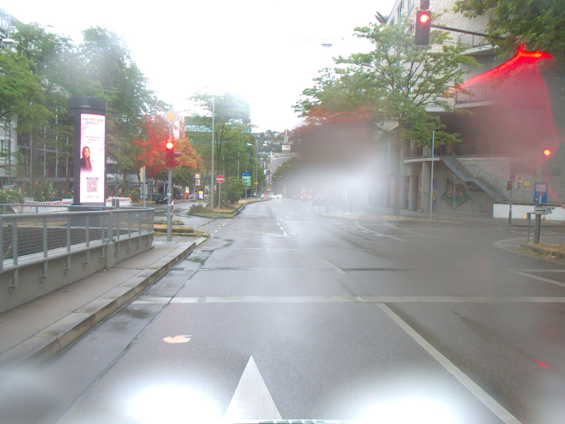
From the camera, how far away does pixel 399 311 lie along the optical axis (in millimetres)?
7997

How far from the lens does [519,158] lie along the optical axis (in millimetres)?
45260

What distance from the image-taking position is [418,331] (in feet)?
22.3

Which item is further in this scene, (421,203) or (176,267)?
(421,203)

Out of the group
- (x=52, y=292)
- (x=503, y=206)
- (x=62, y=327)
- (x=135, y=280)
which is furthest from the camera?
(x=503, y=206)

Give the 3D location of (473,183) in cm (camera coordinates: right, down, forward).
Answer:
(1613, -228, 4839)

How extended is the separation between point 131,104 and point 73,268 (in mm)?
63573

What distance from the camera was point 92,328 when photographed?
22.6ft

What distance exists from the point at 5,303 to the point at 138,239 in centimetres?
741

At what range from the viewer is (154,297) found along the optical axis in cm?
920

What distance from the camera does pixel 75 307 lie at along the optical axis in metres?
7.44

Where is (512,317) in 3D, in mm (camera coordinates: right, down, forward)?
(3045, 1331, 7609)

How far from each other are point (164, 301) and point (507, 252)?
12.4 metres

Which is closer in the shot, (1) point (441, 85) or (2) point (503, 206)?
(1) point (441, 85)

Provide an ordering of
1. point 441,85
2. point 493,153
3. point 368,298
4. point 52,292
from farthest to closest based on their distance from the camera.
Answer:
point 493,153, point 441,85, point 368,298, point 52,292

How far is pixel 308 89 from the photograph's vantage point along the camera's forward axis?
169 feet

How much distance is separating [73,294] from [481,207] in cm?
4408

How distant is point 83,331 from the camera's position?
6.53m

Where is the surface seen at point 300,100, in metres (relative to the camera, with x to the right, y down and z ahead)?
(1.55, -9.30, 49.82)

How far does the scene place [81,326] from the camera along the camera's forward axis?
6.50 metres

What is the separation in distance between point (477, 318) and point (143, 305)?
15.5 ft

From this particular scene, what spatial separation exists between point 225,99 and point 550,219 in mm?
29280
